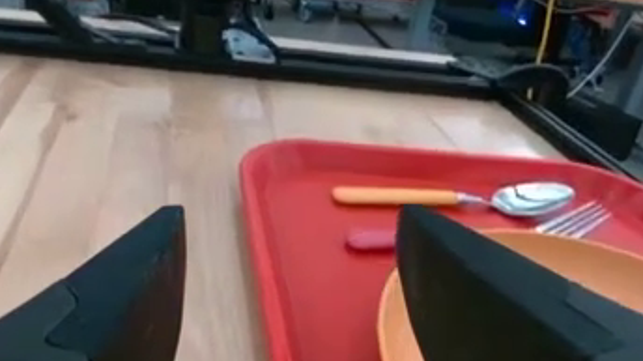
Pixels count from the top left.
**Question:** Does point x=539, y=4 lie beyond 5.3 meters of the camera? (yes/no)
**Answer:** No.

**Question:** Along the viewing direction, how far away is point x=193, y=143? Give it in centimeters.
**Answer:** 49.8 centimeters.

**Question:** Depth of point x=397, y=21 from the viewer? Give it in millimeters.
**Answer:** 4095 millimeters.

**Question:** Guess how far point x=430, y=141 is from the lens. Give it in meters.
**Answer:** 0.601 meters.

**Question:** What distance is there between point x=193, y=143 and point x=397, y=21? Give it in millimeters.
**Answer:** 3792 millimeters.

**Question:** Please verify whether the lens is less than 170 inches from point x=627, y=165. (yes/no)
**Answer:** Yes.

